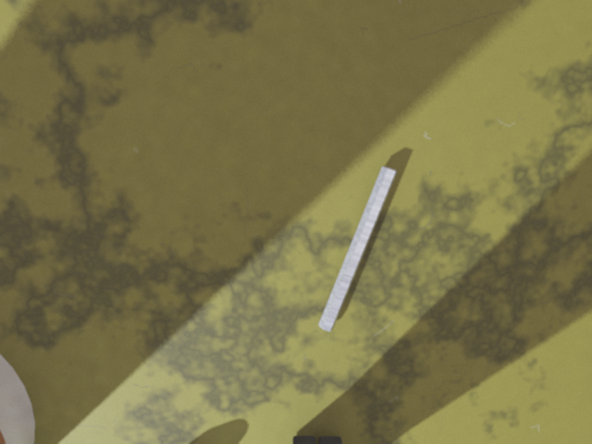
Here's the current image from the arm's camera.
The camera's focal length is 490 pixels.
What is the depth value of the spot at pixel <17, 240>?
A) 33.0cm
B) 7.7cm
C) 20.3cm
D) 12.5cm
D
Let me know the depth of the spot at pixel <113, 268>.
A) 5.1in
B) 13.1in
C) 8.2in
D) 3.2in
A
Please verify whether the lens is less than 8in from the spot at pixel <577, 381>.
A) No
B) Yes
B
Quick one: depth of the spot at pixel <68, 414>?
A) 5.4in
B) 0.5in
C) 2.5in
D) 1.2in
A
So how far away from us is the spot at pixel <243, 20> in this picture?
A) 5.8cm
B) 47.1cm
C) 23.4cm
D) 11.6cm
D
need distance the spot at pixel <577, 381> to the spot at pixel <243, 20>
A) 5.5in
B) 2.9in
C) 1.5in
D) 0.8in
A
